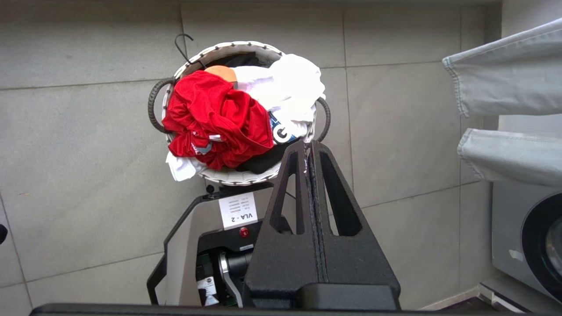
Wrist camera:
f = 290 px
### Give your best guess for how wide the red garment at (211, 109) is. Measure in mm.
257

